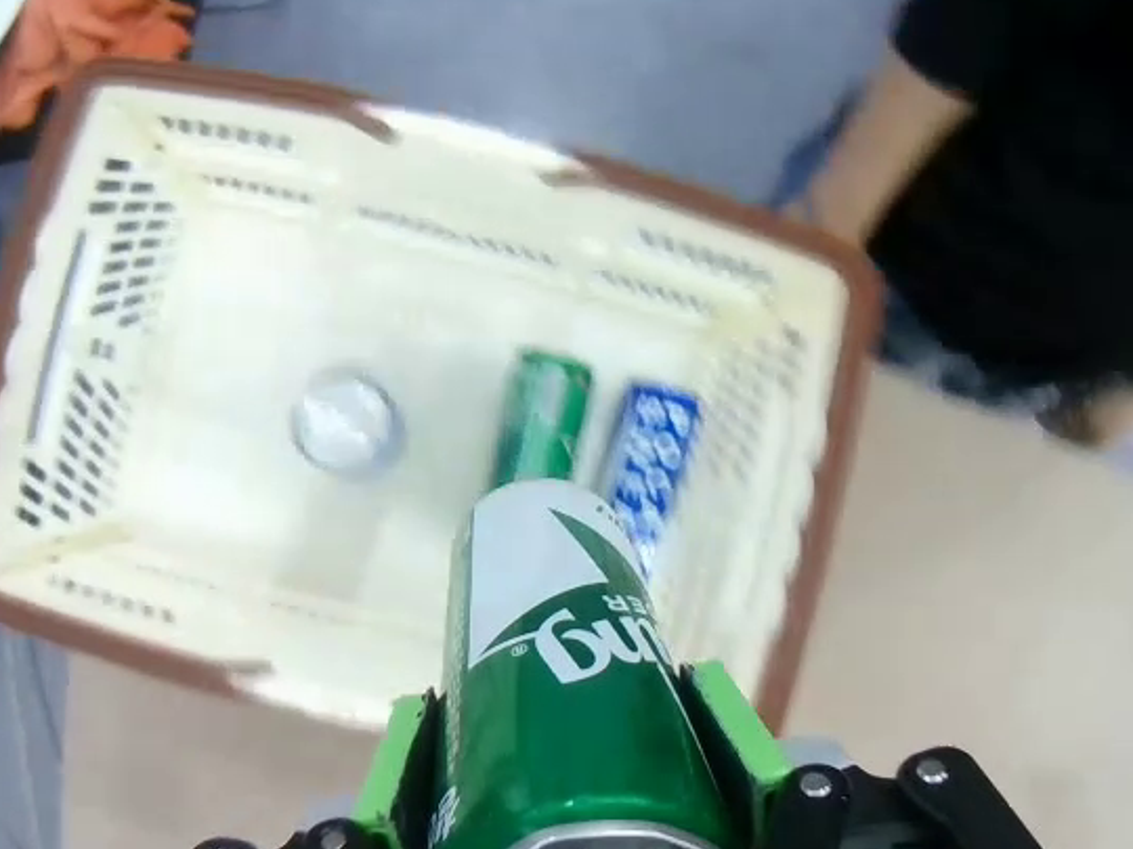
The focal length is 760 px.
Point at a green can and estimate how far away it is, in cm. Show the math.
Location: (544, 411)
Edge pixels: (501, 417), (580, 433)
Apparent size = sqrt((580 - 501)^2 + (433 - 417)^2) = 81 px
Real size ≈ 4.9 cm
Distance = focal length * real size / apparent size = 760 * 4.9 / 81 = 46.0 cm
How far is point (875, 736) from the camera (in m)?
0.562
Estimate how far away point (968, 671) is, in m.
0.574
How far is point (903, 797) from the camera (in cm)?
9.6
